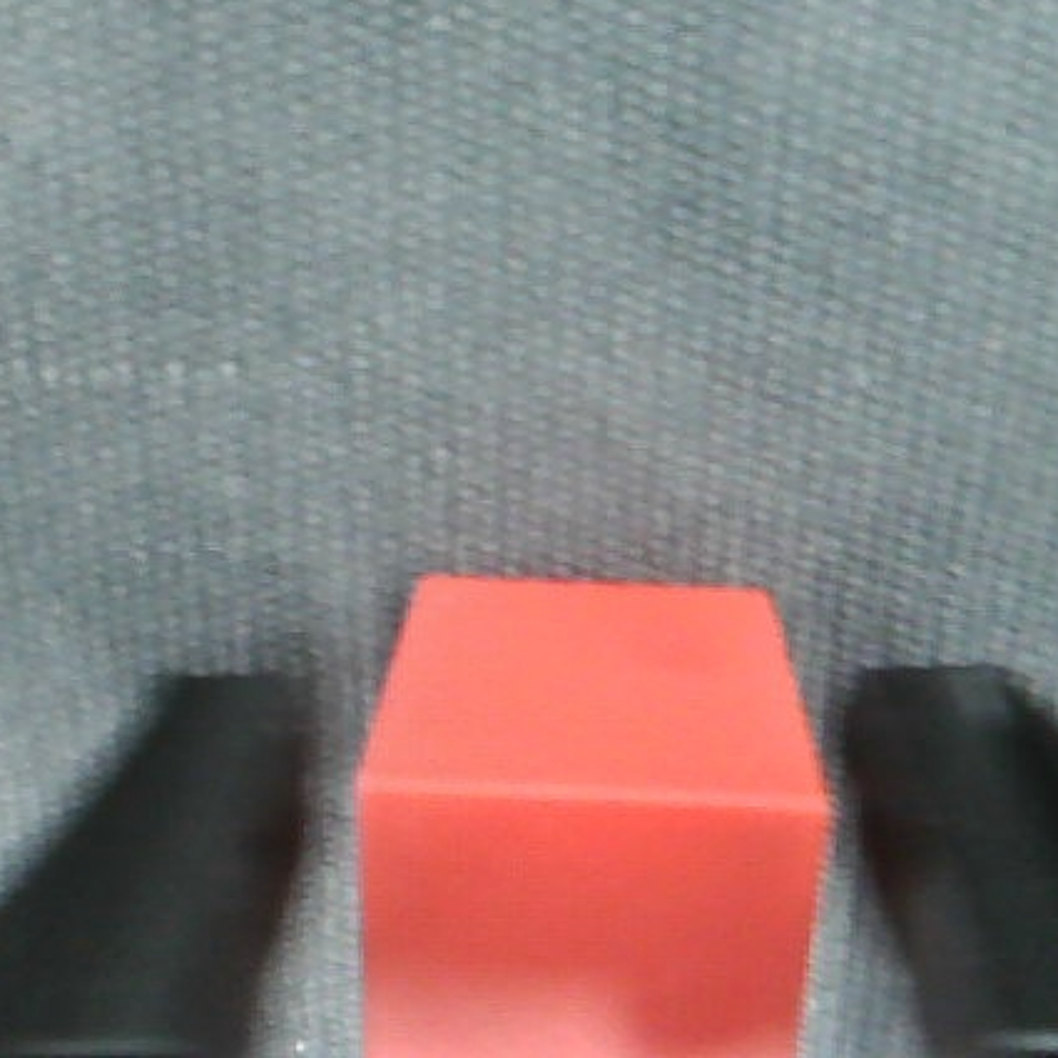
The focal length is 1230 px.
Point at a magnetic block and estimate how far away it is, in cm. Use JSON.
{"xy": [598, 815], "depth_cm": 8.6}
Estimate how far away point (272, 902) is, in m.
0.092
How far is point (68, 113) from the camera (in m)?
0.101
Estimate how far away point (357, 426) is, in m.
0.109
